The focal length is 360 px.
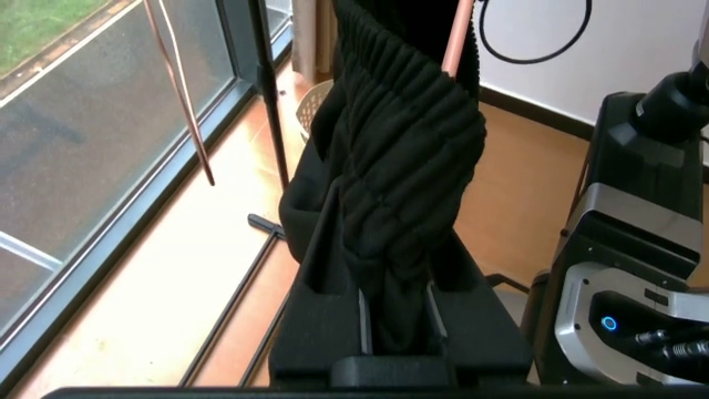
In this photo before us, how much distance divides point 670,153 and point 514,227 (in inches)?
37.48

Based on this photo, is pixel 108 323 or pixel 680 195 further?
pixel 108 323

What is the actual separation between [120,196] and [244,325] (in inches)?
23.75

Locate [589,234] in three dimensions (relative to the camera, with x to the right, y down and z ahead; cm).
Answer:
(32.7, 4.7, 49.0)

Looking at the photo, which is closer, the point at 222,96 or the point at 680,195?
the point at 680,195

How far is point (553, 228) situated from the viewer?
144.5cm

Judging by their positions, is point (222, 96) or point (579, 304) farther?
point (222, 96)

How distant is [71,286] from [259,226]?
1.998 ft

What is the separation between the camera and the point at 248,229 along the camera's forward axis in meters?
1.35

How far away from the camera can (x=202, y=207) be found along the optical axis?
4.458 feet

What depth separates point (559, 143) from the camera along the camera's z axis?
167.6cm

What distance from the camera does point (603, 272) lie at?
455 millimetres

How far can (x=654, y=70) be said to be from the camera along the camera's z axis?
1.29 meters

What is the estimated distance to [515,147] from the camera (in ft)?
5.45

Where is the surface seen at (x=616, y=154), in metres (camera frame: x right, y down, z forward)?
(0.399, -0.068, 0.537)

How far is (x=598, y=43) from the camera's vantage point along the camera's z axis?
4.367ft

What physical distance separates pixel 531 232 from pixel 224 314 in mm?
1196

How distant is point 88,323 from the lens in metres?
1.14

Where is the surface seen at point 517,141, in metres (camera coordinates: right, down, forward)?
(0.781, -0.274, 1.682)

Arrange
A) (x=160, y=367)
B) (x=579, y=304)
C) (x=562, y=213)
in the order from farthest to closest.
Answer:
1. (x=562, y=213)
2. (x=160, y=367)
3. (x=579, y=304)

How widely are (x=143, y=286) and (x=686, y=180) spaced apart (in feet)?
4.61

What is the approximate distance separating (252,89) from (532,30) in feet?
3.94

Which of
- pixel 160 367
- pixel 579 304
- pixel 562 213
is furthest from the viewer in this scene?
pixel 562 213
